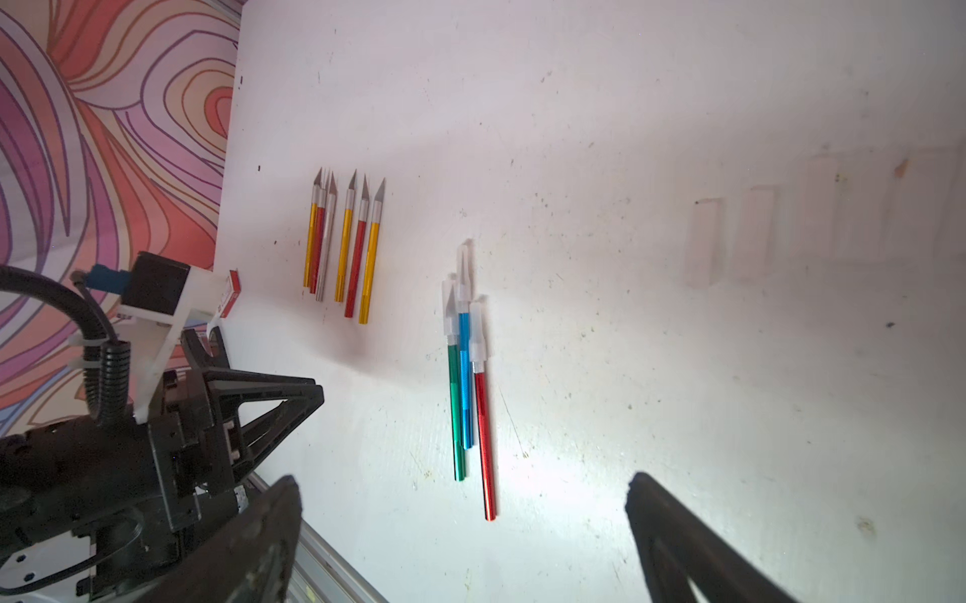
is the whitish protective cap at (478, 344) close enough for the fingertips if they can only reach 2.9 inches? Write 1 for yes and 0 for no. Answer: 0
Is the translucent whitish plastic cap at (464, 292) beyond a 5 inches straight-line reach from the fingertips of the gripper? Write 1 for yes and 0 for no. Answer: 1
